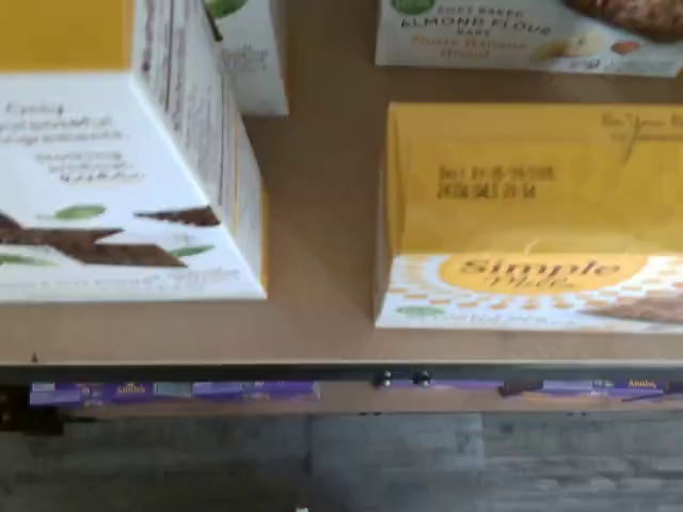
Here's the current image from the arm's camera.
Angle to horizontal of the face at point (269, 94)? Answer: about 89°
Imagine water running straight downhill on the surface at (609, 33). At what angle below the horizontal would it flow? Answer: about 88°
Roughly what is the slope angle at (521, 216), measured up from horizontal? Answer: about 8°
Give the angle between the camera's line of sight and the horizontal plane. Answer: about 75°
